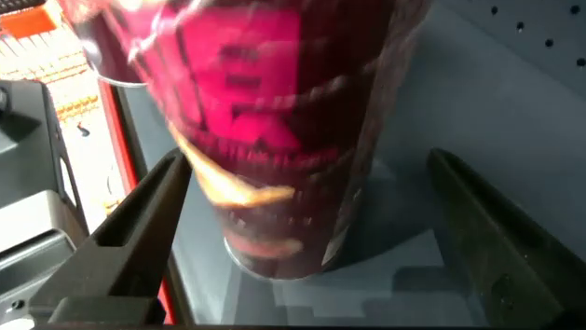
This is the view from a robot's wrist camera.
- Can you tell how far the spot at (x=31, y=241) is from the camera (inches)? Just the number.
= 11.4
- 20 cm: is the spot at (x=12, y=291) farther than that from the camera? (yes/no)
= yes
